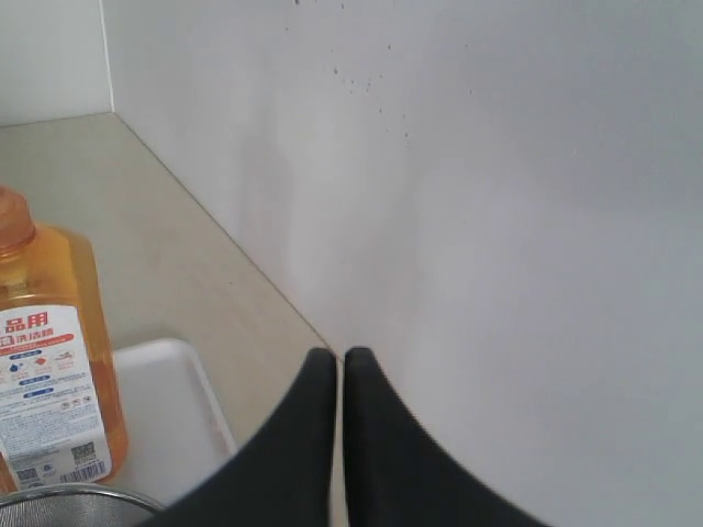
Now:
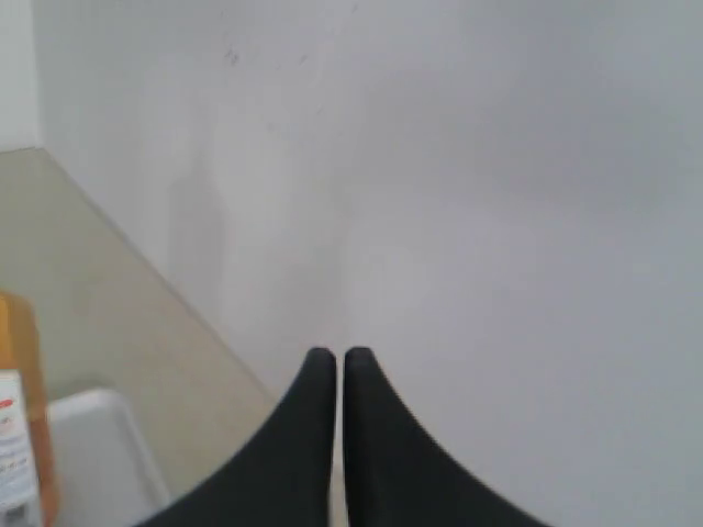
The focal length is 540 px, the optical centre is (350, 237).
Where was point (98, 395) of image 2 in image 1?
[168, 345]
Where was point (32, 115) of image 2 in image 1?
[109, 77]
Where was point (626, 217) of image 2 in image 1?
out of view
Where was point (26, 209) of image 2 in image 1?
[104, 167]
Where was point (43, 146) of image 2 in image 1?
[120, 107]
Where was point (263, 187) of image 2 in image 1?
[330, 127]
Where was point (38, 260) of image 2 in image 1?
[115, 216]
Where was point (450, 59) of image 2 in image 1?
out of view
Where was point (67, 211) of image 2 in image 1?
[142, 170]
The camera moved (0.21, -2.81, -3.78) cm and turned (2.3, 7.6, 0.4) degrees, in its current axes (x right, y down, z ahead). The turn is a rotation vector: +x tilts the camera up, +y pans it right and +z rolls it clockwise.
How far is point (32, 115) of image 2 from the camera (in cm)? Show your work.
Same point in image 1: (109, 77)
Lens distortion: small
With the camera's turn undone = (109, 77) rotated by (-2.3, -7.6, -0.4) degrees = (19, 92)
Parallax in y = 92 - 115 = -23 px
Pixels from centre = 92 - 237 = -145 px
Depth = (focal length × move down - pixels from centre × move ahead) / parallax = (540 × (-2.81) - (-145) × (-3.78)) / (-23) = (-1517.4 - 548.1) / (-23) = -2065.5 / (-23) = 89.8 cm
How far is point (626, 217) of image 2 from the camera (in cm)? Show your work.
Same point in image 1: out of view, so can't triangulate
Depth ≈ 26.9 cm
